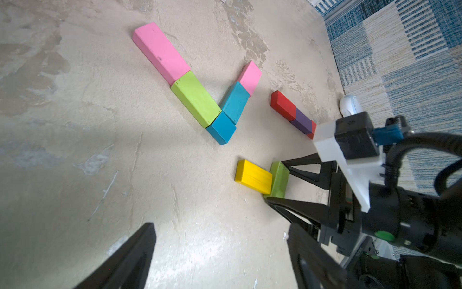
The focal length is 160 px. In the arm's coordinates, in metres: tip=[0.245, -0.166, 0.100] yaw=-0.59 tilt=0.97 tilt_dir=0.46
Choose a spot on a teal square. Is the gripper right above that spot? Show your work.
Teal square: pixel (221, 128)
Where the gripper would land: (173, 218)
Error right in the picture ≈ 0.045 m
Error up in the picture ≈ 0.095 m
Picture right, in the arm's axes = (cos(yaw), sin(yaw)) = (cos(-0.59), sin(-0.59)) = (0.831, -0.556)
Picture up, in the arm's axes = (-sin(yaw), cos(yaw)) = (0.556, 0.831)
Move = error right × picture right + error up × picture up = 0.045 × (0.831, -0.556) + 0.095 × (0.556, 0.831) = (0.090, 0.054) m
Goal = tip + move = (0.245, -0.166) + (0.090, 0.054) = (0.335, -0.112) m
Distance to move = √(0.090² + 0.054²) = 0.105 m
Lined up (within 0.02 m)? 0.105 ≥ 0.02, so no
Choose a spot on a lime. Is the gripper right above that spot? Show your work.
Lime: pixel (196, 98)
Where the gripper would land: (173, 218)
Error right in the picture ≈ 0.007 m
Error up in the picture ≈ 0.120 m
Picture right, in the arm's axes = (cos(yaw), sin(yaw)) = (cos(-0.59), sin(-0.59)) = (0.831, -0.556)
Picture up, in the arm's axes = (-sin(yaw), cos(yaw)) = (0.556, 0.831)
Move = error right × picture right + error up × picture up = 0.007 × (0.831, -0.556) + 0.120 × (0.556, 0.831) = (0.073, 0.096) m
Goal = tip + move = (0.245, -0.166) + (0.073, 0.096) = (0.318, -0.070) m
Distance to move = √(0.073² + 0.096²) = 0.121 m
Lined up (within 0.02 m)? 0.121 ≥ 0.02, so no
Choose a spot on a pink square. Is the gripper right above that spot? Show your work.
Pink square: pixel (250, 77)
Where the gripper would land: (173, 218)
Error right in the picture ≈ 0.100 m
Error up in the picture ≈ 0.191 m
Picture right, in the arm's axes = (cos(yaw), sin(yaw)) = (cos(-0.59), sin(-0.59)) = (0.831, -0.556)
Picture up, in the arm's axes = (-sin(yaw), cos(yaw)) = (0.556, 0.831)
Move = error right × picture right + error up × picture up = 0.100 × (0.831, -0.556) + 0.191 × (0.556, 0.831) = (0.189, 0.103) m
Goal = tip + move = (0.245, -0.166) + (0.189, 0.103) = (0.434, -0.063) m
Distance to move = √(0.189² + 0.103²) = 0.215 m
Lined up (within 0.02 m)? 0.215 ≥ 0.02, so no
